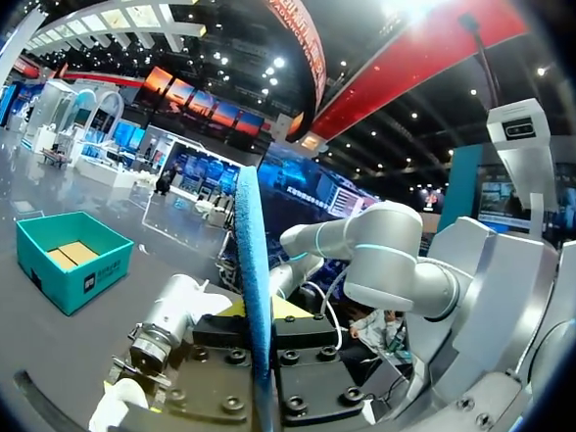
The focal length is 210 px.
Do you think point (383, 320) or point (366, 124) is closer to the camera?
=> Point (383, 320)
Find the depth of point (434, 192). (Unit: metres)
=> 6.04 meters
What distance separates point (334, 245) from the camera, in metres?
=> 0.45 meters
Note to self: check how much farther point (149, 220) is from the camera than point (243, 358). (Unit: metres)
=> 3.46 meters
Let me know the depth of point (167, 118). (Unit: metres)
=> 5.48 meters
